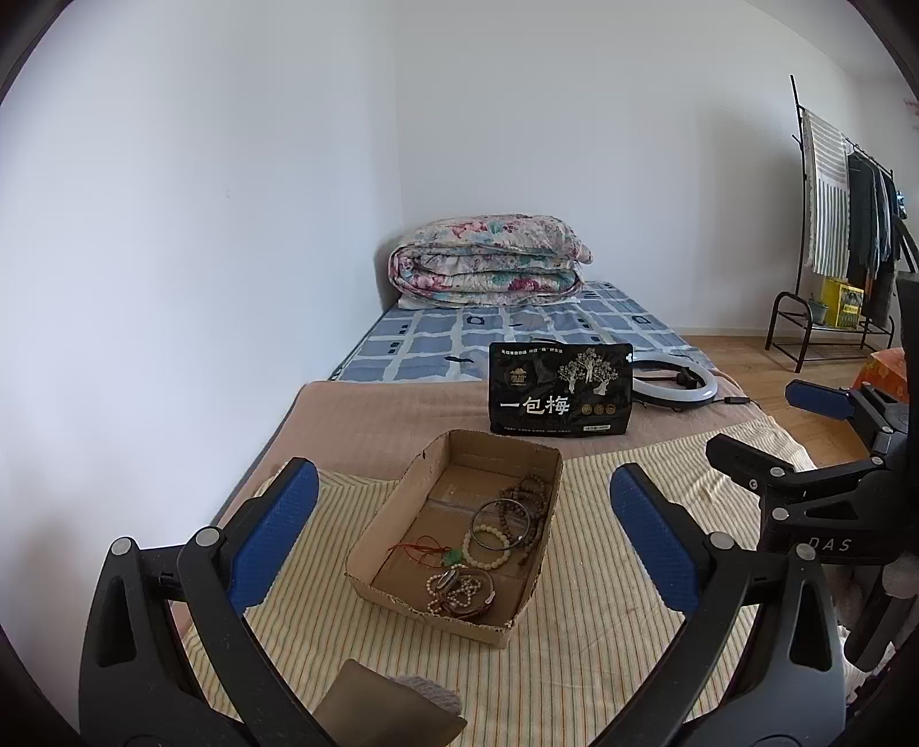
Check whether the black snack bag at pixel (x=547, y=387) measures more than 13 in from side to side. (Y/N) N
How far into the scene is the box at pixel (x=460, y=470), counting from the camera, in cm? 48.8 cm
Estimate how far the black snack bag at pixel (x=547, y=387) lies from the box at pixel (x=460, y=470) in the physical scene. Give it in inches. 7.4 in
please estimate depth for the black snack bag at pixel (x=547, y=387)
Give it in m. 0.550 m
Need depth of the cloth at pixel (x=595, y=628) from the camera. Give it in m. 0.256 m
